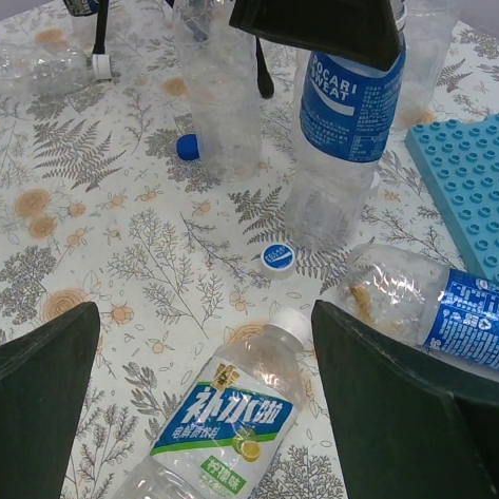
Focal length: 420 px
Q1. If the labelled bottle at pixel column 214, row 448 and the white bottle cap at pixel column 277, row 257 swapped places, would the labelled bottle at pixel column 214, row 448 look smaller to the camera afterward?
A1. Yes.

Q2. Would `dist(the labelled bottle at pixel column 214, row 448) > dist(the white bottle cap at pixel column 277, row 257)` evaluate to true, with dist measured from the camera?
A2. No.

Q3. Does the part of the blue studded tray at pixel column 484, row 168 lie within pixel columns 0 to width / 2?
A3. No.

